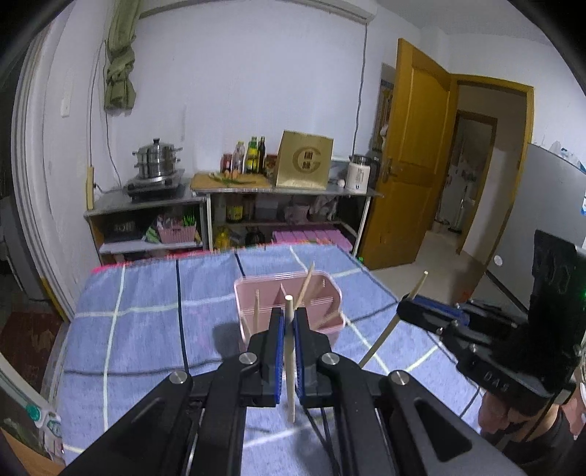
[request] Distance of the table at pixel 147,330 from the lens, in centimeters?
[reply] It's about 35.8 centimeters away.
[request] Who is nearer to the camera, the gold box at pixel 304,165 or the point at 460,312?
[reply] The point at 460,312 sits closer.
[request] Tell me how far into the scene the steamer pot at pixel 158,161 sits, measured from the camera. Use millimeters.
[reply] About 1003 millimeters from the camera.
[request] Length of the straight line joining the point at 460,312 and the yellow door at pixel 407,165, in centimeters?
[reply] About 165.9 centimeters.
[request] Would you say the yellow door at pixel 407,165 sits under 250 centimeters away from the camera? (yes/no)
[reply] Yes.
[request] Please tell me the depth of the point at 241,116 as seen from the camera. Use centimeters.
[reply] 128.6 centimeters from the camera.
